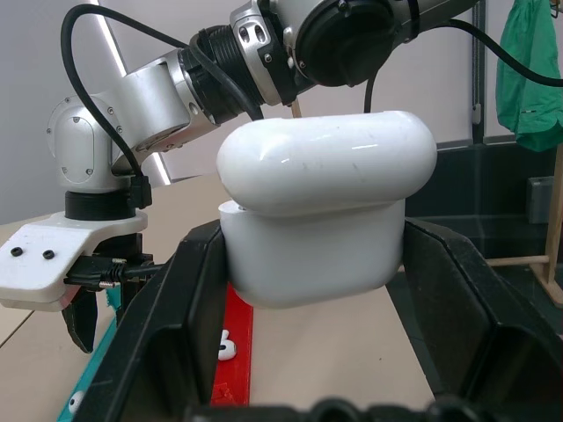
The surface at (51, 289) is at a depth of 17 cm.
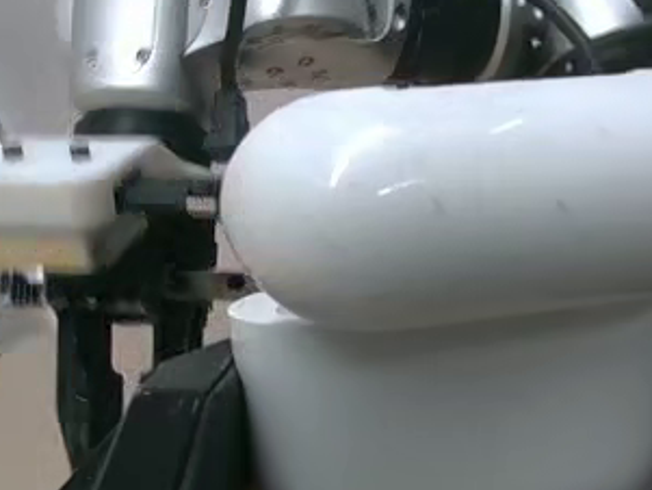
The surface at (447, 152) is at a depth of 7 cm.
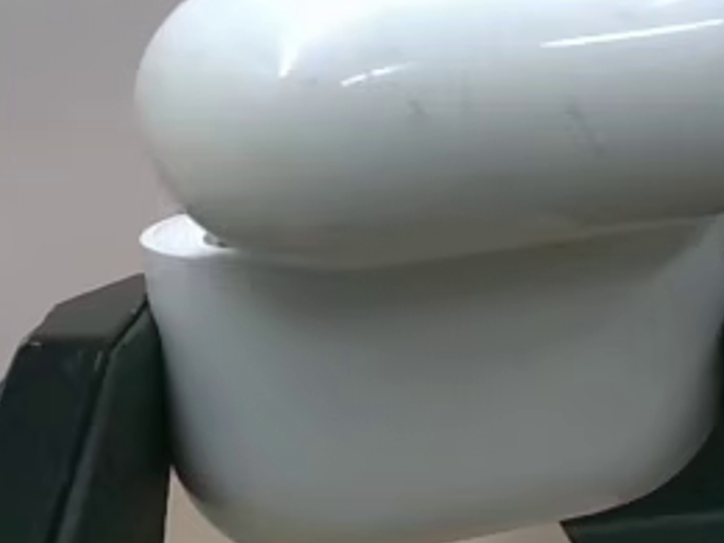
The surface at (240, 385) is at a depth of 9 cm.
